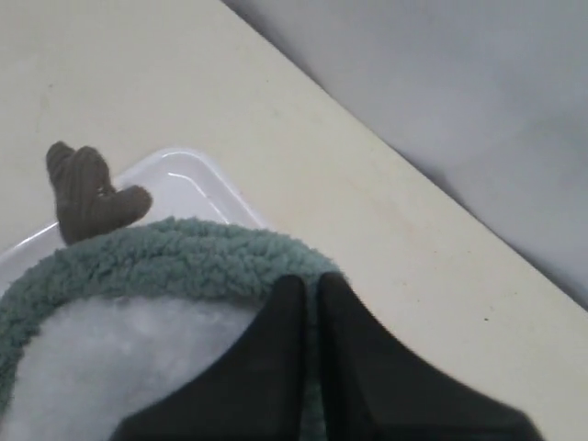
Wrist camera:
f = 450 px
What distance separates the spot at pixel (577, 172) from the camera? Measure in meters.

0.286

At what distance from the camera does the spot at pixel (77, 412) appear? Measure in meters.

0.113

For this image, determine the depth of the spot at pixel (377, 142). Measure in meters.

0.378

